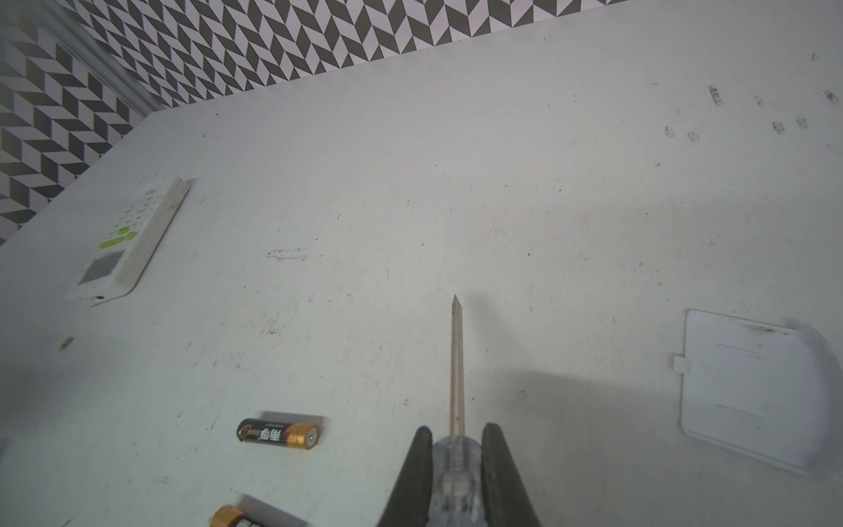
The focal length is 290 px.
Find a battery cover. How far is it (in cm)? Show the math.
Pixel: (752, 388)
Opposite edges: (749, 456), (770, 324)
Size in pixels = √((770 - 749)² + (456 - 324)²) = 134 px
Actual size ≈ 4.9 cm
Depth = focal length · actual size / size in pixels = 290 · 4.9 / 134 = 10.6 cm
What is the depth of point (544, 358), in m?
0.132
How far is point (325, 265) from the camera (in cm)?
20.8
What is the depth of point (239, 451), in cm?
15.3
